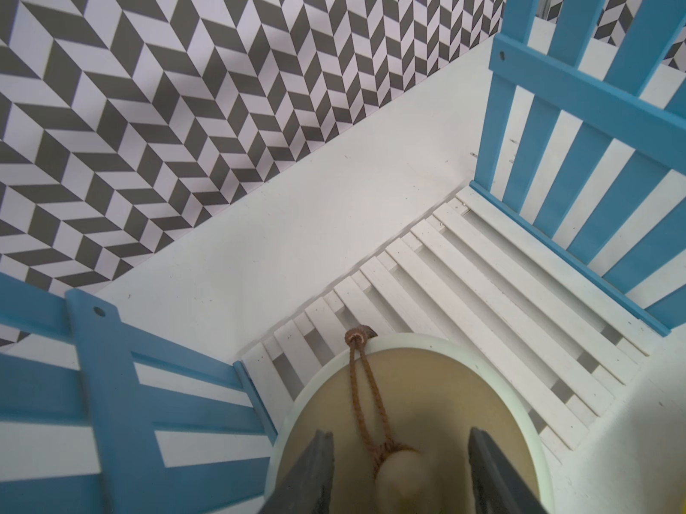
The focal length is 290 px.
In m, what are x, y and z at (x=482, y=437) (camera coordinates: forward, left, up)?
(0.077, -0.041, -0.050)

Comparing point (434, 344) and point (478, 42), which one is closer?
point (434, 344)

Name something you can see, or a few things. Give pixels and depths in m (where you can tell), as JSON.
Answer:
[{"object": "lid", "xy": [435, 401], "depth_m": 0.116}, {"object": "brown cord", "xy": [366, 391]}, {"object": "blue side fence", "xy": [101, 391], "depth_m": 0.123}]

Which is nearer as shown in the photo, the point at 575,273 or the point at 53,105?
the point at 575,273

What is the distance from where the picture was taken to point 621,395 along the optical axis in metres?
0.183

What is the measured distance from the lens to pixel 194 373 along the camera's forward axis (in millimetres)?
200

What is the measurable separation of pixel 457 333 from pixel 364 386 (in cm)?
15.1

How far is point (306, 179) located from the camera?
1.271 feet

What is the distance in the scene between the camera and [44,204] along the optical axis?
0.307 m

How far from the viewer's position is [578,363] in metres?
0.200

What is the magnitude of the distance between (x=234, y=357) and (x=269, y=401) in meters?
0.061

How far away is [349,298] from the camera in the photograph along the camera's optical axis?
27.7cm

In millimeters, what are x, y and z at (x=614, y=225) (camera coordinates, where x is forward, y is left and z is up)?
(191, -204, 23)

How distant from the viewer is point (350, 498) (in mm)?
109

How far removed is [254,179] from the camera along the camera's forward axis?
1.335ft

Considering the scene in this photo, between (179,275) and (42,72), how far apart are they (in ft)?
0.588

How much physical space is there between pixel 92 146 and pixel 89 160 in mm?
13

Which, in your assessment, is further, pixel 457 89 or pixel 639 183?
pixel 457 89
